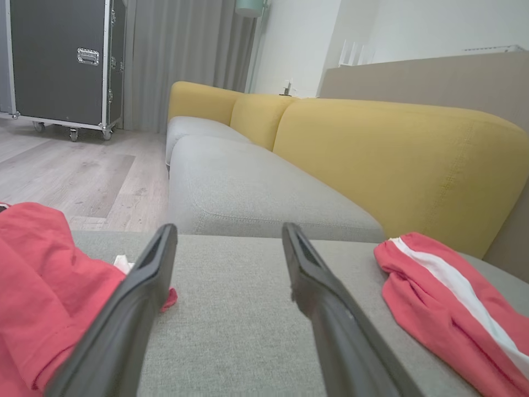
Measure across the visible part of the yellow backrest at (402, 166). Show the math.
Actual size ≈ 109.7 cm
Opposite edges: (276, 136), (519, 194)
Size in pixels = √((519 - 276)² + (194 - 136)²) = 250 px
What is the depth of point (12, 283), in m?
0.172
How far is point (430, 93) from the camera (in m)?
1.026
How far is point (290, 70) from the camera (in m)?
2.207
